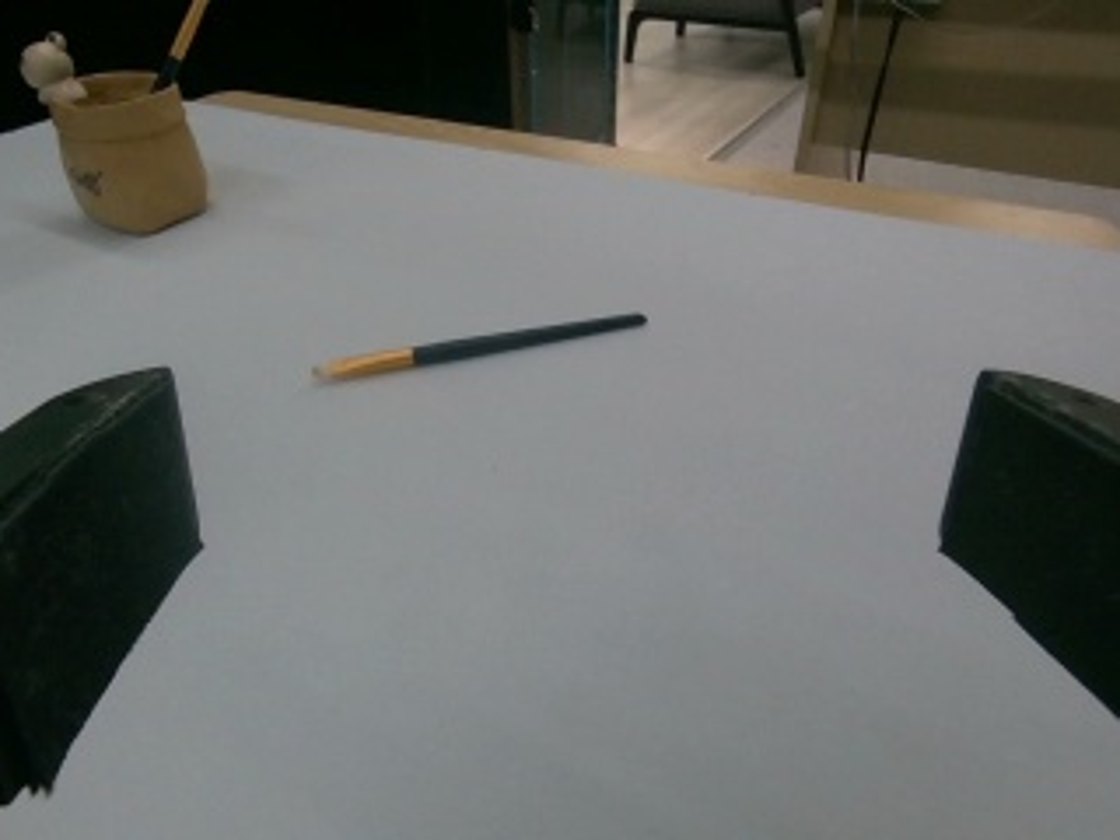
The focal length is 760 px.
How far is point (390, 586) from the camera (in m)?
0.238
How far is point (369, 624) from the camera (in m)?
0.227
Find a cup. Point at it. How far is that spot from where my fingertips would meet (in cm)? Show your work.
Where the fingertips would meet: at (585, 463), depth ≈ 11.2 cm
Cup: at (127, 148), depth ≈ 43.0 cm
Forward = object depth − fingertip depth = 43.0 − 11.2 = 31.8 cm
Right of the fingertips ≈ -23.5 cm
Down from the fingertips ≈ -16.0 cm
Total distance = √(forward² + right² + down²) = √(31.8² + (-23.5)² + (-16.0)²) = 42.7 cm
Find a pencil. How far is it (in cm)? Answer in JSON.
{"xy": [449, 351], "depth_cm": 33.4}
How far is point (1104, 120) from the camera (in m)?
1.274
